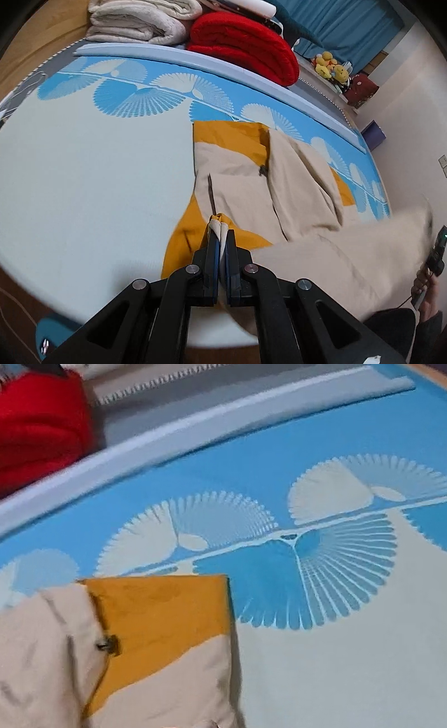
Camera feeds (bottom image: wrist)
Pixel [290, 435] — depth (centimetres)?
73.8 centimetres, roughly.
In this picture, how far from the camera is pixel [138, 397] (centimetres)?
The camera is 119.9 centimetres from pixel [138, 397].
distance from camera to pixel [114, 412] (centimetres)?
I'd say 114.3 centimetres.
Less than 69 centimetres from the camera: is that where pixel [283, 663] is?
yes
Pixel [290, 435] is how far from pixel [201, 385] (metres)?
I'd say 0.512 metres.
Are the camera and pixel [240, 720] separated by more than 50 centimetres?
no
